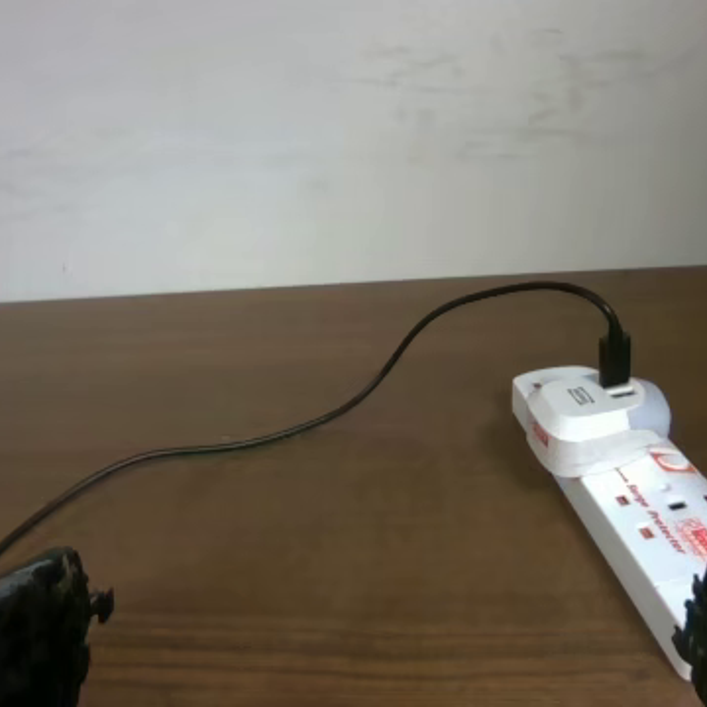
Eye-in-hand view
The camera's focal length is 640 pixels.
How far is the white adapter seen at <658, 517> from the end of the gripper fingers? A rough figure will do. Write numbers in words.
twenty-four centimetres

